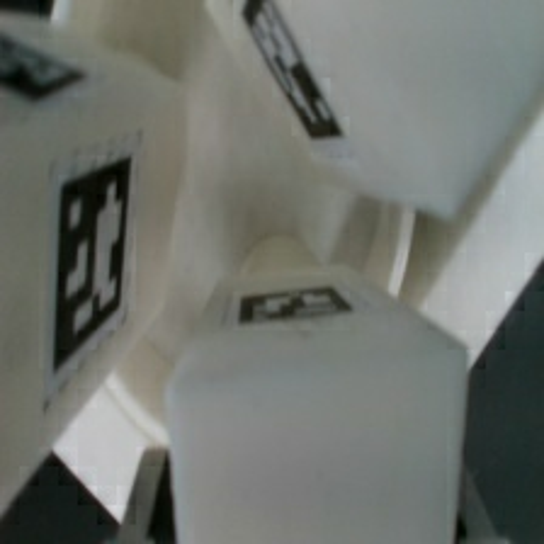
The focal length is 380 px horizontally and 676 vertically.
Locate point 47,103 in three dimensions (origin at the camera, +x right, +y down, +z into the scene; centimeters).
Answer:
(-3.7, -1.5, 6.3)

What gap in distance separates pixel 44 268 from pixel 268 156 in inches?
2.86

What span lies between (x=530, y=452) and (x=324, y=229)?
0.105 metres

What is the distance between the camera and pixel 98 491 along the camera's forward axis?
12.3cm

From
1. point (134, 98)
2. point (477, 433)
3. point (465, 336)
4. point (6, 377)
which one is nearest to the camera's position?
point (6, 377)

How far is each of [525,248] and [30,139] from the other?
0.117 metres

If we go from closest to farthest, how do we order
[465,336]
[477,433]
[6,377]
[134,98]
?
[6,377] < [134,98] < [465,336] < [477,433]

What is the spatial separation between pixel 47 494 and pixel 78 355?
0.105 meters

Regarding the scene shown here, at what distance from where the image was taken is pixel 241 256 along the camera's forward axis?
0.131 meters

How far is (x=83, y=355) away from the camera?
8.1 cm

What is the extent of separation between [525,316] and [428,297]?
0.061 metres

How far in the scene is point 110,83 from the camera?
0.078 metres

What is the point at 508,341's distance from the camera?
0.147m

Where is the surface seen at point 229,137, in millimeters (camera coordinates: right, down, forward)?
(-15, -24, 124)

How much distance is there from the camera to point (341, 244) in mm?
128

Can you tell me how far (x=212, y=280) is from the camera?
0.133 meters

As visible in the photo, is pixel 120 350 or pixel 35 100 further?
pixel 120 350

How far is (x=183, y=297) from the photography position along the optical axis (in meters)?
0.132

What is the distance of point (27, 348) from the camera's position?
65 millimetres

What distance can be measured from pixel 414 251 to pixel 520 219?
2.8 cm

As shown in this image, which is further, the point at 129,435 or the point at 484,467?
the point at 484,467

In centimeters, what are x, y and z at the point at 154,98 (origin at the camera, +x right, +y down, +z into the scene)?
(-3.0, -2.4, 9.5)

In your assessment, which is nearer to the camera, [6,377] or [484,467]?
[6,377]
